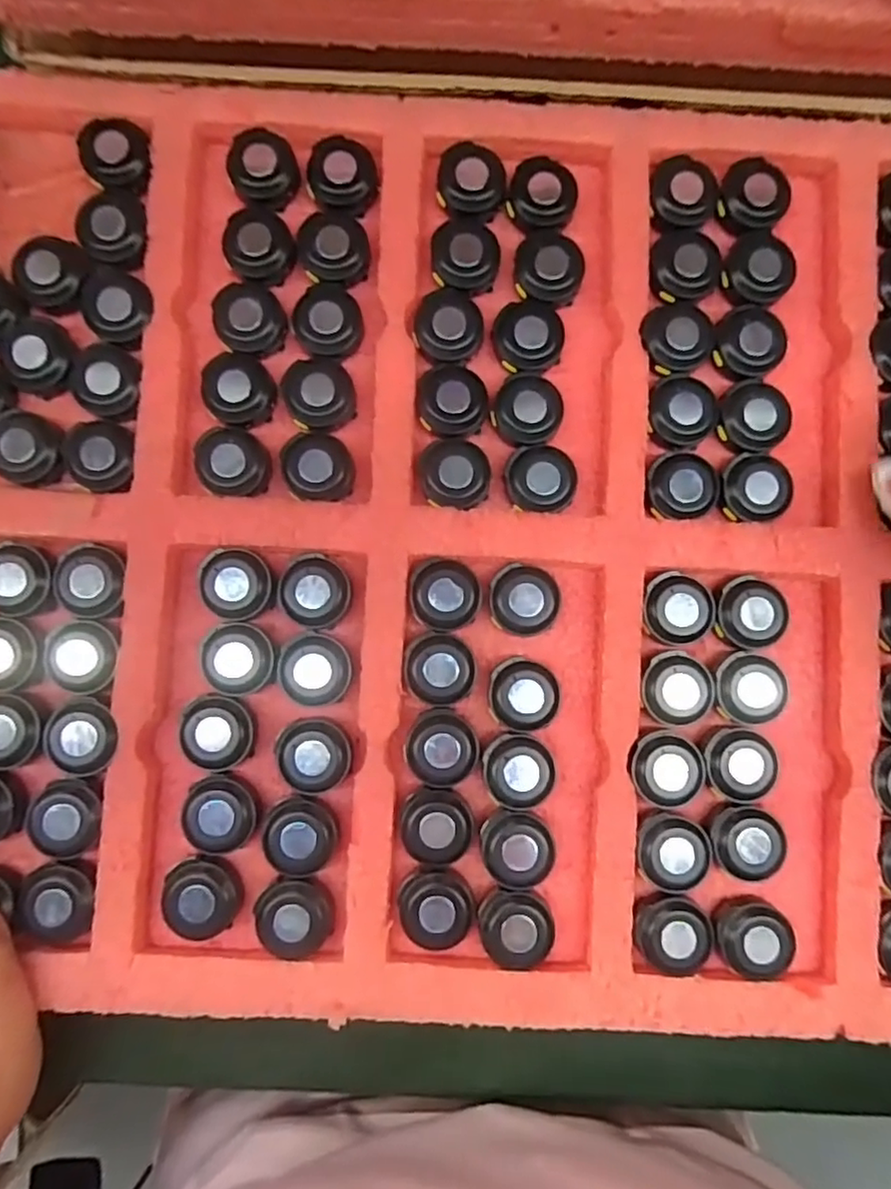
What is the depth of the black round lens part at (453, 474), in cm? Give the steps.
Opposite edges: (417, 474), (490, 475)
Actual size ≈ 3.1 cm
Size in the image = √((490 − 417)² + (475 − 474)²) = 73 px
Focal length ≈ 630 px
Distance = focal length × actual size ÷ size in the image = 630 × 3.1 ÷ 73 = 26.8 cm
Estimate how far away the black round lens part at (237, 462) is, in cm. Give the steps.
Opposite edges: (193, 463), (271, 463)
Actual size ≈ 3.2 cm
Size in the image = 271 − 193 = 78 px
Distance = focal length × actual size ÷ size in the image = 630 × 3.2 ÷ 78 = 25.8 cm
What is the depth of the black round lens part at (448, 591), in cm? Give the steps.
Opposite edges: (443, 559), (443, 631)
Actual size ≈ 3.0 cm
Size in the image = 631 − 559 = 72 px
Distance = focal length × actual size ÷ size in the image = 630 × 3.0 ÷ 72 = 26.2 cm
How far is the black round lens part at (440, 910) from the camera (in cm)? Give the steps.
Opposite edges: (436, 870), (436, 951)
Actual size ≈ 3.3 cm
Size in the image = 951 − 870 = 81 px
Distance = focal length × actual size ÷ size in the image = 630 × 3.3 ÷ 81 = 25.7 cm
